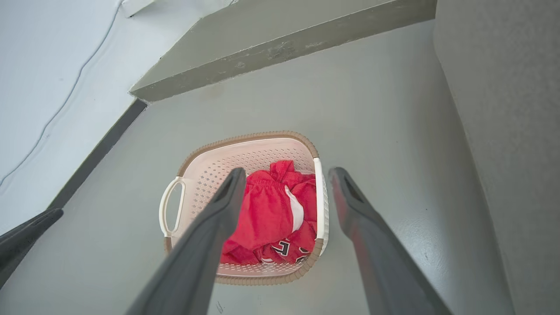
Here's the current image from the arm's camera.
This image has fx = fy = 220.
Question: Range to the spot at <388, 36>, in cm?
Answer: It's roughly 50.1 centimeters from the lens.

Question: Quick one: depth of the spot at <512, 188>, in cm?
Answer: Somewhere near 19.3 centimeters.

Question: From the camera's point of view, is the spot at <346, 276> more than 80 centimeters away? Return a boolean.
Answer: false

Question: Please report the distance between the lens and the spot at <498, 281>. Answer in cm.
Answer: Around 28.4 centimeters.

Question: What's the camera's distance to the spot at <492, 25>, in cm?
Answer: I'd estimate 19.0 centimeters.

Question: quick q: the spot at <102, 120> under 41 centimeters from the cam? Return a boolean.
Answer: false

